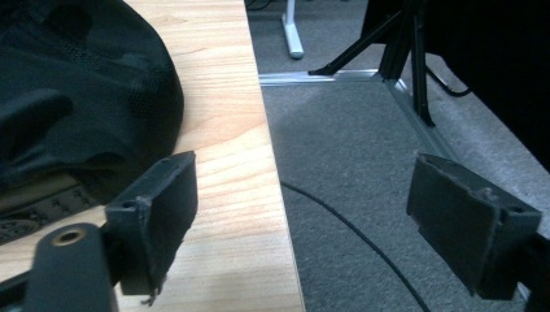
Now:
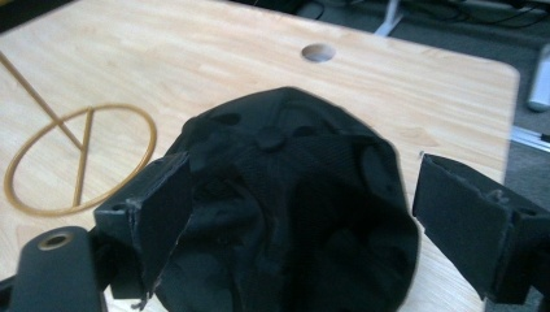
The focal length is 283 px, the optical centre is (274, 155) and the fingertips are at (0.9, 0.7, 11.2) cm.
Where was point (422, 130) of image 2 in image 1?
[168, 17]
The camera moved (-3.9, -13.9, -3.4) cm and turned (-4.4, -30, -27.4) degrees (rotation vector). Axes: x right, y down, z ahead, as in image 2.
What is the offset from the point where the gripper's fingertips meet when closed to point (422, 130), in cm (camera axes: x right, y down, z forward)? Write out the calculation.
Match in image 1: (168, 17)
Lens distortion: small
With the camera's turn undone = (168, 17) rotated by (4.4, 30, 27.4) degrees = (399, -11)
Disparity in y = -11 - 130 = -141 px
Pixels from centre = -11 - 155 = -166 px
Depth = (focal length · move down - pixels from centre · move ahead) / disparity = (283 · (-13.9) - (-166) · (-3.4)) / (-141) = (-3933.7 - 564.4) / (-141) = -4498.1 / (-141) = 31.9 cm
Right of the camera = (x - centre x) · depth / focal length = (422 - 274) · 31.9 / 283 = 16.7 cm
Down from the camera = (y - centre y) · depth / focal length = (130 - 155) · 31.9 / 283 = -2.8 cm
From the fingertips = (right, down, depth) - fingertips = (16.7, -2.8, 31.9) - (0.9, 0.7, 11.2) = (15.8, -3.5, 20.7) cm
Would closing now pinch that exact spot? no
